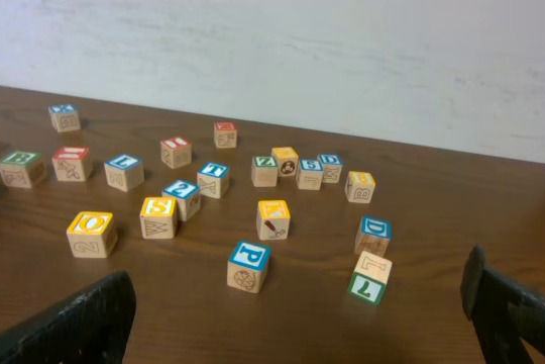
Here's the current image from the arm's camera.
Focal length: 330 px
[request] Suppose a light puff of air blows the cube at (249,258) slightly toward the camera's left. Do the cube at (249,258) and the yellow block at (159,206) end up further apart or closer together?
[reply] Closer together
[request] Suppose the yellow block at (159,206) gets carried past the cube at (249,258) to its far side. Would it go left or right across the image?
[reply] Right
